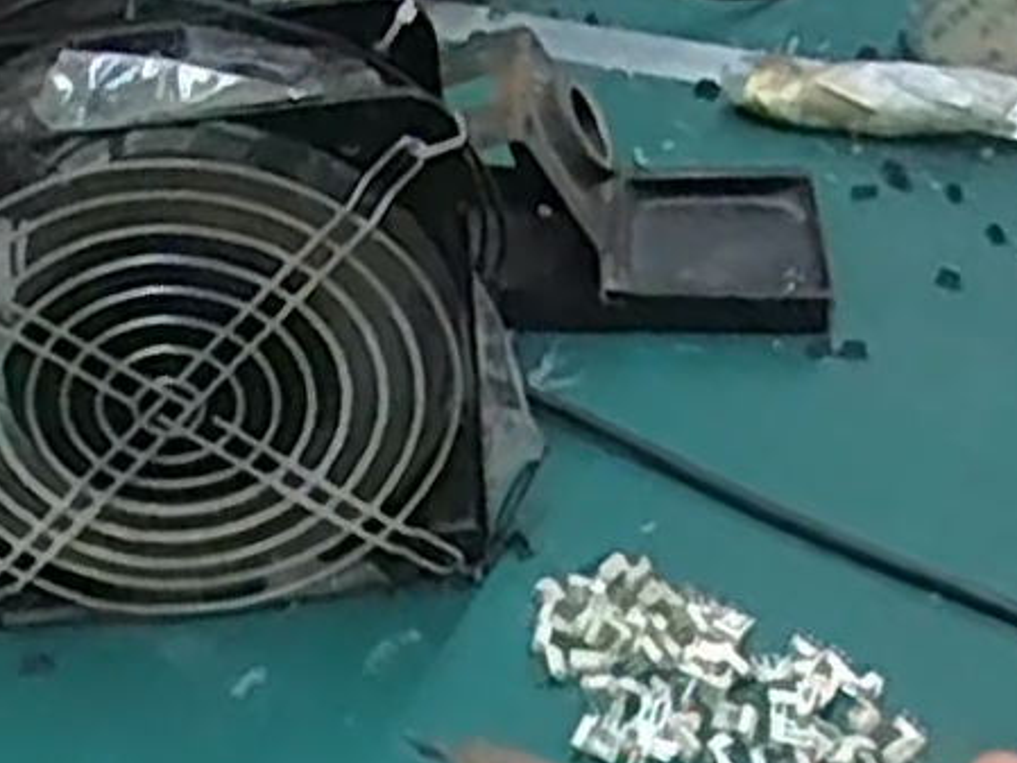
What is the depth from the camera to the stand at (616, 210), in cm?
50.9
